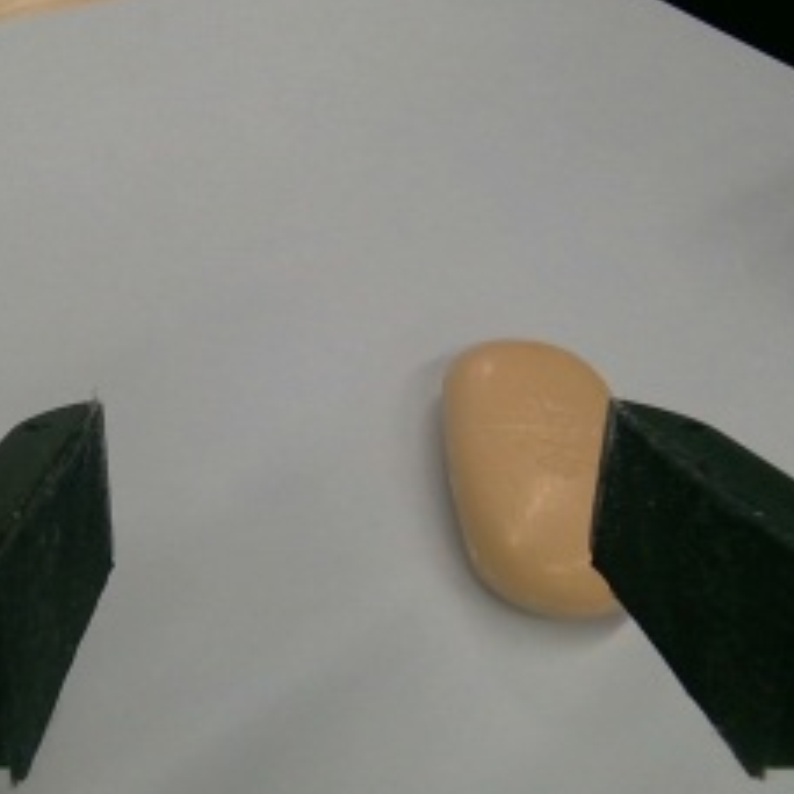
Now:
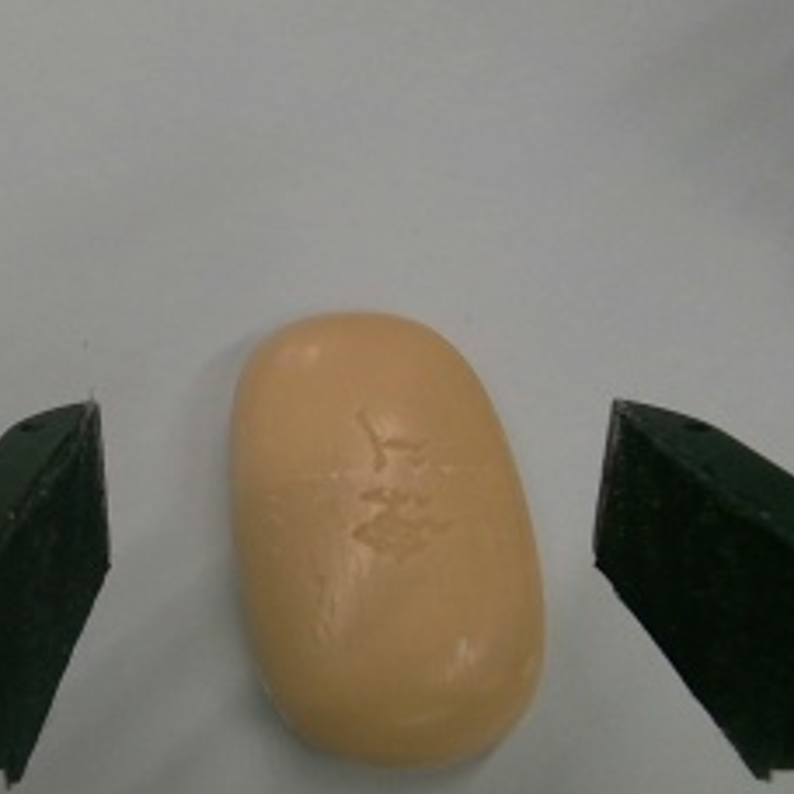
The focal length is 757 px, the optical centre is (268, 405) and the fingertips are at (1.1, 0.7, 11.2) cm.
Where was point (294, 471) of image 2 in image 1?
[483, 443]
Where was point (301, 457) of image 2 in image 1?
[487, 428]
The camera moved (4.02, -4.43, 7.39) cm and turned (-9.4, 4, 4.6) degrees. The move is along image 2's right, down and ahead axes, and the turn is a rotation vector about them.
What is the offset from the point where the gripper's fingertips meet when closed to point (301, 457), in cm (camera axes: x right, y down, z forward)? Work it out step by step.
In image 1: (487, 428)
Lens distortion: small
With the camera's turn undone = (487, 428) rotated by (9.4, -4, -4.6) degrees = (429, 288)
Shift in y = 288 - 457 = -169 px
Pixels from centre = 288 - 405 = -117 px
Depth = (focal length × move down - pixels from centre × move ahead) / shift = (757 × (-4.43) - (-117) × 7.39) / (-169) = (-3353.51 - (-864.63)) / (-169) = -2488.88 / (-169) = 14.7 cm
Right of the camera = (x - centre x) × depth / focal length = (301 - 268) × 14.7 / 757 = 0.6 cm
Down from the camera = (y - centre y) × depth / focal length = (457 - 405) × 14.7 / 757 = 1.0 cm
From the fingertips = (right, down, depth) - fingertips = (0.6, 1.0, 14.7) - (1.1, 0.7, 11.2) = (-0.5, 0.3, 3.5) cm
Between the fingers? no
